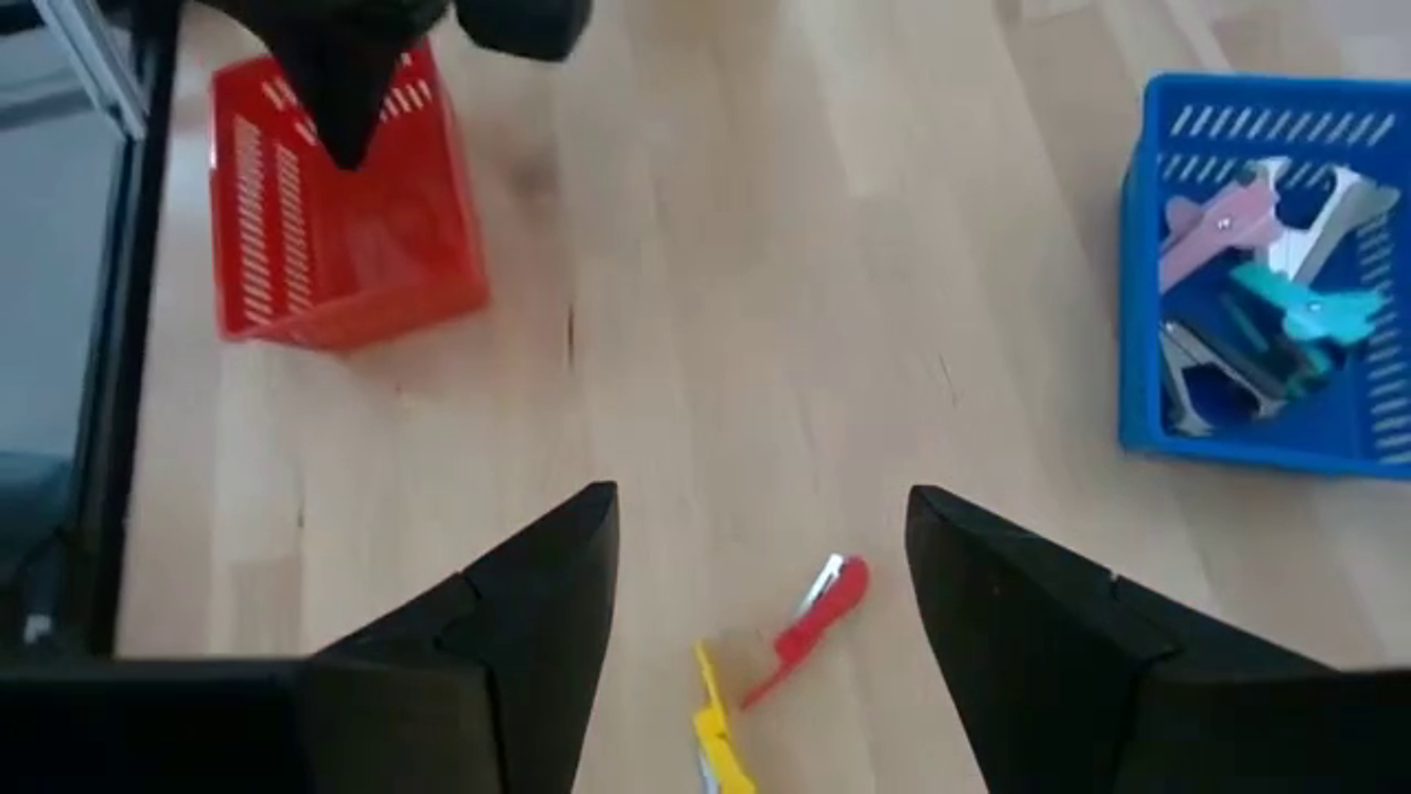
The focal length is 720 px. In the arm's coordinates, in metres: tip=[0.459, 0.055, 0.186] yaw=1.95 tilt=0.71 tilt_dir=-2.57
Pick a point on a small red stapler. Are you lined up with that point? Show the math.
Small red stapler: at (810, 618)
Going straight down, the gripper lands at: (805, 598)
Error right in the picture ≈ 0.001 m
Error up in the picture ≈ -0.008 m
Picture right, in the arm's axes = (cos(yaw), sin(yaw)) = (cos(1.95), sin(1.95)) = (-0.370, 0.929)
Picture up, in the arm's axes = (-sin(yaw), cos(yaw)) = (-0.929, -0.370)
Move = error right × picture right + error up × picture up = 0.001 × (-0.370, 0.929) + (-0.008) × (-0.929, -0.370) = (0.007, 0.004) m
New position = tip + move = (0.459, 0.055) + (0.007, 0.004) = (0.466, 0.059) m
Length of the move = √(0.007² + 0.004²) = 0.008 m
Lined up (within 0.02 m)? 0.008 < 0.02, so yes
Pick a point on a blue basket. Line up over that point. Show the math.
Blue basket: at (1268, 274)
Going straight down, the gripper lands at: (805, 598)
Error right in the picture ≈ 0.189 m
Error up in the picture ≈ 0.122 m
Picture right, in the arm's axes = (cos(yaw), sin(yaw)) = (cos(1.95), sin(1.95)) = (-0.370, 0.929)
Picture up, in the arm's axes = (-sin(yaw), cos(yaw)) = (-0.929, -0.370)
Move = error right × picture right + error up × picture up = 0.189 × (-0.370, 0.929) + 0.122 × (-0.929, -0.370) = (-0.183, 0.130) m
New position = tip + move = (0.459, 0.055) + (-0.183, 0.130) = (0.276, 0.185) m
Length of the move = √((-0.183)² + 0.130²) = 0.224 m
Lined up before the move (within 0.02 m)? 0.224 ≥ 0.02, so no
